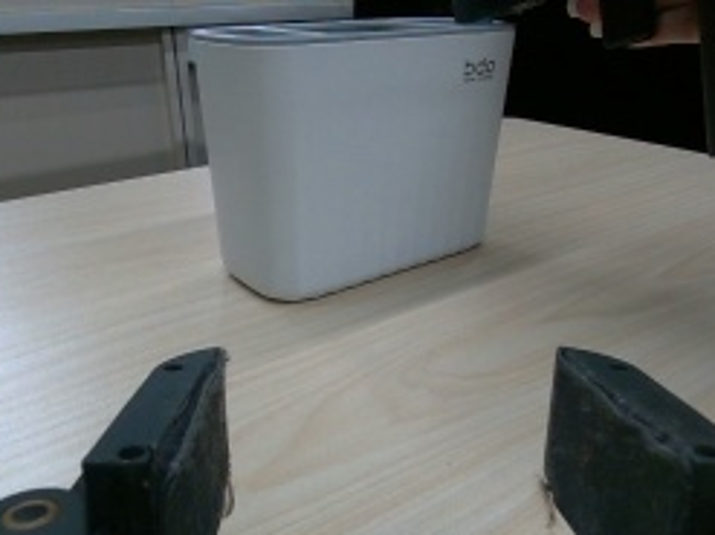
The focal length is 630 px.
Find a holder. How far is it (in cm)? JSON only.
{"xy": [348, 143], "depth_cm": 26.5}
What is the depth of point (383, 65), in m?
0.257
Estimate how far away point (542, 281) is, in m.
0.316
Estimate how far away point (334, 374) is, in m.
0.243
